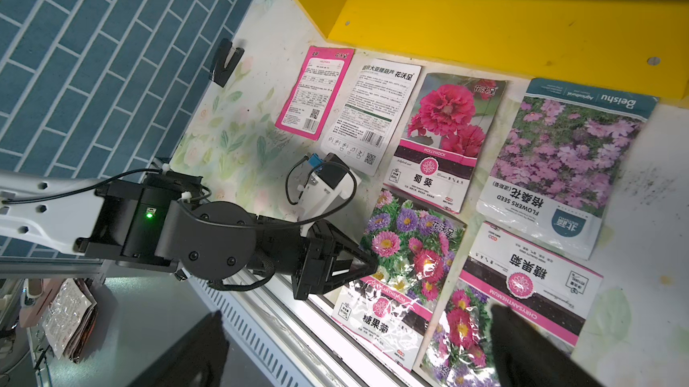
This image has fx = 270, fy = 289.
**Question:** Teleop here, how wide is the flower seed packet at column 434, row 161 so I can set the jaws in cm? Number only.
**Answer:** 10.3

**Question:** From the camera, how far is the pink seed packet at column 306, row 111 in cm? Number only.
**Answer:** 50.5

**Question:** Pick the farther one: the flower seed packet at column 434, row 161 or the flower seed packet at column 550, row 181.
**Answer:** flower seed packet at column 434, row 161

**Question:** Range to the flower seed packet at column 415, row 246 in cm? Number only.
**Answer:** 34.6

